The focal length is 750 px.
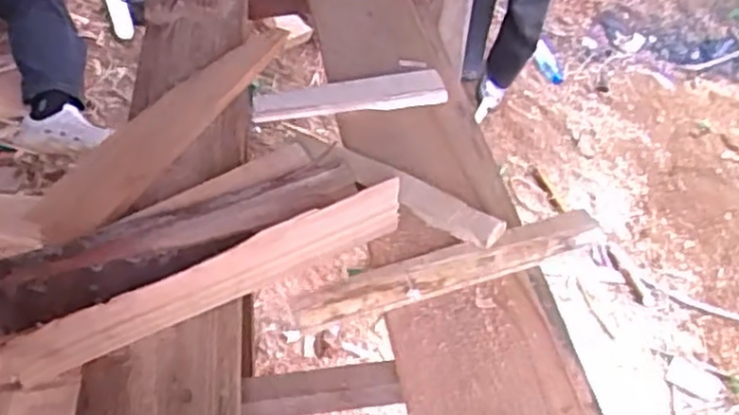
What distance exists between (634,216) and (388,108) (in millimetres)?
1674

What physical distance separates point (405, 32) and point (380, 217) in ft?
1.428

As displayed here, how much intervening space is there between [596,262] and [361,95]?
150.0 cm

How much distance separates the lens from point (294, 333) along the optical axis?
4.997ft

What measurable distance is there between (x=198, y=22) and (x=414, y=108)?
379mm

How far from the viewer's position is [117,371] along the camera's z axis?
72.9 cm

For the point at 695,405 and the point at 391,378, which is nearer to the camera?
the point at 391,378

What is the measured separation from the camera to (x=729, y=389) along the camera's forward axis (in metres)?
2.156

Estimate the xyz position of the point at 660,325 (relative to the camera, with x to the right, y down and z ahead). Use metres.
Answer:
(0.872, 0.353, 2.239)

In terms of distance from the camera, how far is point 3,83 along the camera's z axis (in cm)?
181.9

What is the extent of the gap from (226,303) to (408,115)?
0.369 m

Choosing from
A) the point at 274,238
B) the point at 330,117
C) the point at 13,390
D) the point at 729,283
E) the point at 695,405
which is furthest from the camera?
the point at 729,283

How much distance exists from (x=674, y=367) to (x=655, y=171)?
0.699m

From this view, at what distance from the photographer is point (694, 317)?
226.5 centimetres

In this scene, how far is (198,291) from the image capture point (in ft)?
2.490

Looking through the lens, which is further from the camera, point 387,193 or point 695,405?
point 695,405

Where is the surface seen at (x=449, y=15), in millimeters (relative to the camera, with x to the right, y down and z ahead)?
(139, -332, 1295)

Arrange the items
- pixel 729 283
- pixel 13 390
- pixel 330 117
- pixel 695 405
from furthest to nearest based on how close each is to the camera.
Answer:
pixel 729 283, pixel 695 405, pixel 13 390, pixel 330 117

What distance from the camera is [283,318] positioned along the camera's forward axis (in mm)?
1558

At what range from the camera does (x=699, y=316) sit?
7.446 ft

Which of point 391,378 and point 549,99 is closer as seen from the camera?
point 391,378

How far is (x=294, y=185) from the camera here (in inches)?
34.01

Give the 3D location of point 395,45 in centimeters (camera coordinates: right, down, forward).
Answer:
(4.1, -25.3, 116.3)
